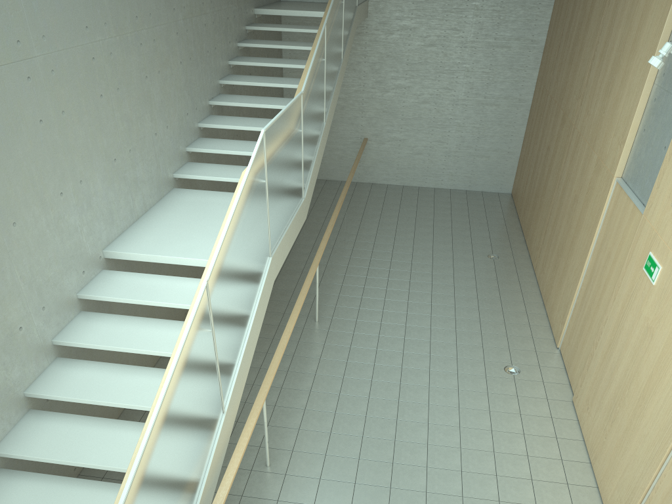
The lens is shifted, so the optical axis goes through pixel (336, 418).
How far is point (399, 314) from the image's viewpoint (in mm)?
7478

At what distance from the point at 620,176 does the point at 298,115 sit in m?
3.26

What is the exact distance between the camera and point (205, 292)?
3.37m

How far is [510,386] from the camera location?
6282 millimetres

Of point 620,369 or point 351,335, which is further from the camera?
point 351,335

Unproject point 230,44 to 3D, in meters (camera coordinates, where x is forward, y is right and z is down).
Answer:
(7.66, -1.45, -5.15)

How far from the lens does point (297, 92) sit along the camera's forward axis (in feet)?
19.2

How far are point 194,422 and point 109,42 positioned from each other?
367 centimetres

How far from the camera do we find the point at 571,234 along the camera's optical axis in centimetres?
684

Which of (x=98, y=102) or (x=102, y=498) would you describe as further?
(x=98, y=102)

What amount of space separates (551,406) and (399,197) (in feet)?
21.9

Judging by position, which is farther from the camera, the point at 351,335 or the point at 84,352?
the point at 351,335

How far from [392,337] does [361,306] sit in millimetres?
870

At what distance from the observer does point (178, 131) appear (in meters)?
6.34

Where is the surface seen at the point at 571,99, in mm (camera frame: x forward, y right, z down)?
(7587, 3202, -4347)

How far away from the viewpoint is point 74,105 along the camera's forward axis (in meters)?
4.39

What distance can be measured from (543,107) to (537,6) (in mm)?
1794

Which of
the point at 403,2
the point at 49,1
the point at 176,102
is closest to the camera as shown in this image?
the point at 49,1

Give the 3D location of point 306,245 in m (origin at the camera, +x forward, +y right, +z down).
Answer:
(9.11, -0.48, -2.83)

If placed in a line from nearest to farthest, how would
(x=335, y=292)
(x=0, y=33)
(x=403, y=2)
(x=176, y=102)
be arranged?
(x=0, y=33), (x=176, y=102), (x=335, y=292), (x=403, y=2)

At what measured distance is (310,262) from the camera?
28.3ft

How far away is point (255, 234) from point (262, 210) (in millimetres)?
252

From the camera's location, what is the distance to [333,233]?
31.3ft
